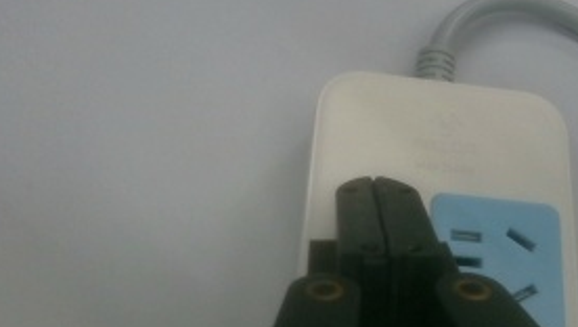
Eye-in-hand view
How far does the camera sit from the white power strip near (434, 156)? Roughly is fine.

Roughly 5 inches

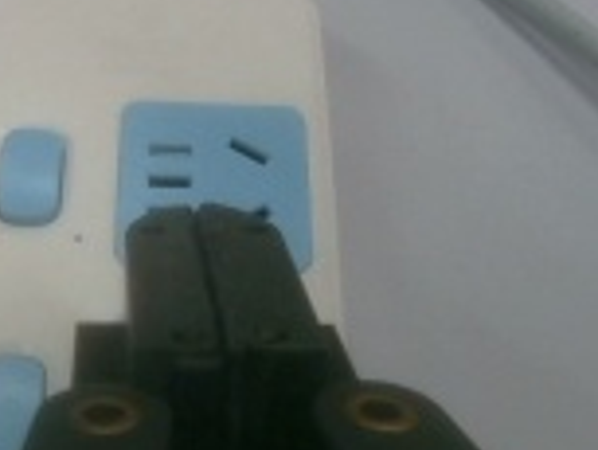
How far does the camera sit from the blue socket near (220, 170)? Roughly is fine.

Roughly 6 inches

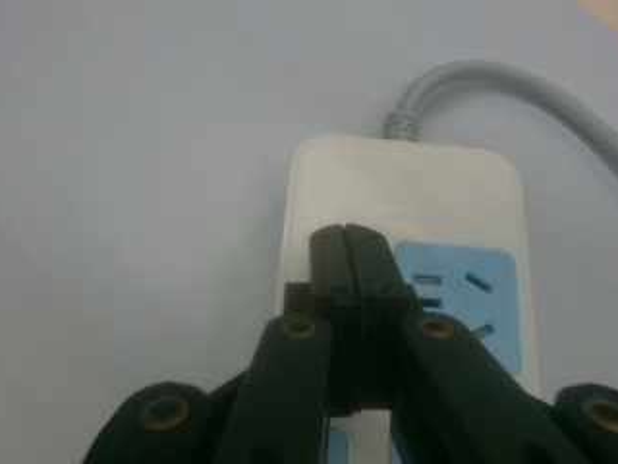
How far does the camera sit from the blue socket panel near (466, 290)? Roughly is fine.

Roughly 5 inches

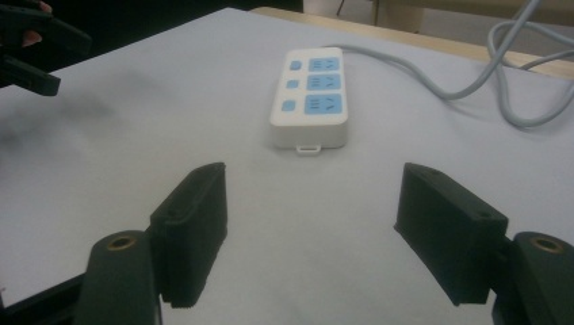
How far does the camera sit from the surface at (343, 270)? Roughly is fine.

Roughly 7 inches

